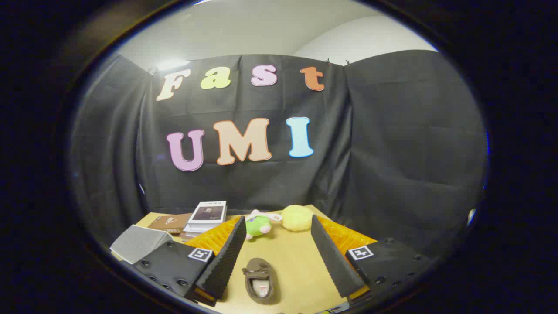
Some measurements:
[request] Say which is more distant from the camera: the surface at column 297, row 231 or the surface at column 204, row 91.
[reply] the surface at column 204, row 91
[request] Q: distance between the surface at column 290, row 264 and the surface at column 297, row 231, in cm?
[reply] 26.3 centimeters
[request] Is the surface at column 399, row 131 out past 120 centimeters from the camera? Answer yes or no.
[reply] no
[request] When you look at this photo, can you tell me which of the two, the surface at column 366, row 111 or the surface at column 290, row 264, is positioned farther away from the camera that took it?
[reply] the surface at column 366, row 111
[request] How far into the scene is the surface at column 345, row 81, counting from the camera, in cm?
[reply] 105.6 centimeters
